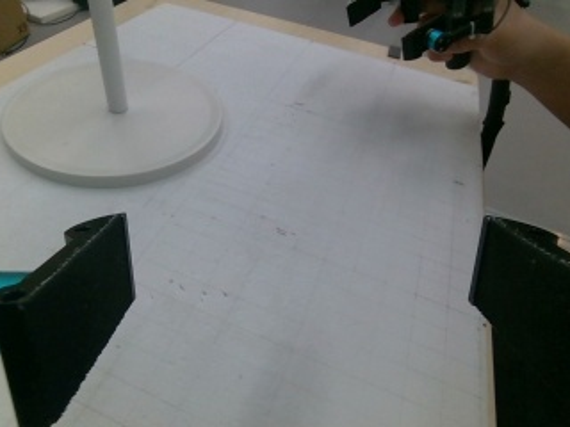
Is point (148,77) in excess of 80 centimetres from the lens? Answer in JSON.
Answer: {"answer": false}
